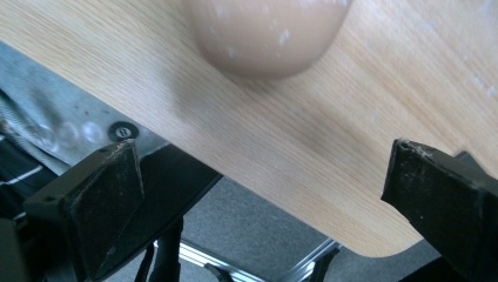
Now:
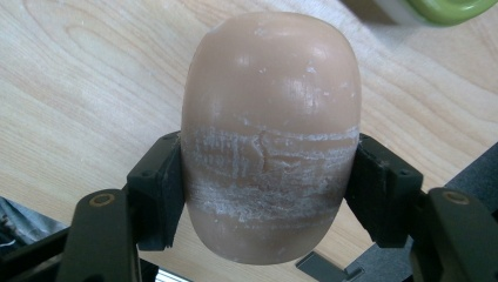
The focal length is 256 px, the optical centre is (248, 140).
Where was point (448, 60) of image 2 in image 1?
out of view
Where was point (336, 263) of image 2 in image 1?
[493, 173]
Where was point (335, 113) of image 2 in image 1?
out of view
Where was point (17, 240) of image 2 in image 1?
[7, 139]
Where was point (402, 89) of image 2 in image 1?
out of view
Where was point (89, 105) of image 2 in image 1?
out of view
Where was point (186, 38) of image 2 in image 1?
out of view
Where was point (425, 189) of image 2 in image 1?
out of view
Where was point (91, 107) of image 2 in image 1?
out of view
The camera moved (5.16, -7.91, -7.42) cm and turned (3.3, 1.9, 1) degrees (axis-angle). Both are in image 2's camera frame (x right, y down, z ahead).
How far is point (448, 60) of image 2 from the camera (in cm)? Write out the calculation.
Match in image 1: out of view, so can't triangulate
Estimated depth ≈ 14.8 cm
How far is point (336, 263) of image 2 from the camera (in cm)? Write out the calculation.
Match in image 1: (493, 173)
Lens distortion: small
Without the rotation = (493, 173) rotated by (-3.3, -1.9, -1) degrees = (480, 183)
Parallax in x = 480 - 336 = 144 px
Pixels from centre = 480 - 248 = 232 px
Depth = (focal length × move right - pixels from centre × move ahead) / parallax = (256 × 5.16 - 232 × (-7.42)) / 144 = (1320.96 - (-1721.44)) / 144 = 3042.4 / 144 = 21.1 cm
